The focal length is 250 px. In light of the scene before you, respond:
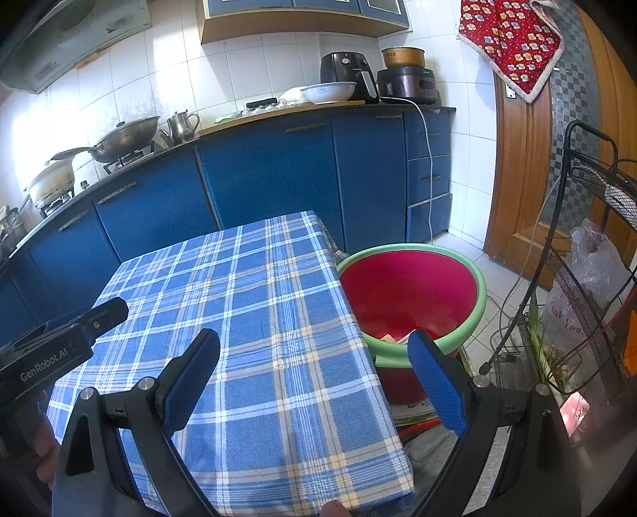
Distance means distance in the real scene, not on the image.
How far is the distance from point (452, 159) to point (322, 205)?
868 millimetres

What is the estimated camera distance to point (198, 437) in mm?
177

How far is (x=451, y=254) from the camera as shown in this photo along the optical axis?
38.4cm

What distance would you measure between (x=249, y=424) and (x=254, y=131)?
75.1 cm

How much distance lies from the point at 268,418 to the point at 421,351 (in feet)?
0.567

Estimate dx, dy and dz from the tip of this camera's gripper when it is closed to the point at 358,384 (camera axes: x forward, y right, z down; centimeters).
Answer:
(8.1, 4.0, 7.9)

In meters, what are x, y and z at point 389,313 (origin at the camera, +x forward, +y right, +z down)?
(0.518, 0.164, 0.111)

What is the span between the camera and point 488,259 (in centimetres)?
112.0

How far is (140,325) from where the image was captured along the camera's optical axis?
328 millimetres

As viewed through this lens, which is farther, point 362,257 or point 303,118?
point 303,118

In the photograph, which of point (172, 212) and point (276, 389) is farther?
point (172, 212)

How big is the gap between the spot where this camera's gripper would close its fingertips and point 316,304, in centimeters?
18.5

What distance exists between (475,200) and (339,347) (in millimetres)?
1322

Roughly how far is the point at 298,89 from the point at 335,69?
0.670 feet

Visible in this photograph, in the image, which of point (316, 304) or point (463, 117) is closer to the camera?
point (316, 304)

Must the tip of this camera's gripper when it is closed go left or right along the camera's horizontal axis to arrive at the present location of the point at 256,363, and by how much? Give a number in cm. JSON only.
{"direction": "left", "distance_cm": 6.7}

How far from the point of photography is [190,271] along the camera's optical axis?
1.434 ft

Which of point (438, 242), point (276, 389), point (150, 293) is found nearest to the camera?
point (276, 389)

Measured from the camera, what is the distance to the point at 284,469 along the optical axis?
0.492 feet

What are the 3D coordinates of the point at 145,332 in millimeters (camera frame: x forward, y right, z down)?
(313, -276, 112)

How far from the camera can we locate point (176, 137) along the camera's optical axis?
2.819 ft

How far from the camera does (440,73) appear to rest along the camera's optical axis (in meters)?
0.895

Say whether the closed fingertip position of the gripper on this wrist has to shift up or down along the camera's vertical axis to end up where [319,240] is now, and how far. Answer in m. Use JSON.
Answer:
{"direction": "up", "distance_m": 0.079}

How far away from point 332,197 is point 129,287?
0.755 meters

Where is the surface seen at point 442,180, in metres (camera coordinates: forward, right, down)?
(1.183, 0.708, -0.465)

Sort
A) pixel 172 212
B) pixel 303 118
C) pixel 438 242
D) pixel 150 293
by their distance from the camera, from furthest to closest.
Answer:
1. pixel 438 242
2. pixel 303 118
3. pixel 172 212
4. pixel 150 293

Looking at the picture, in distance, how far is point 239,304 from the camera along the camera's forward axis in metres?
0.337
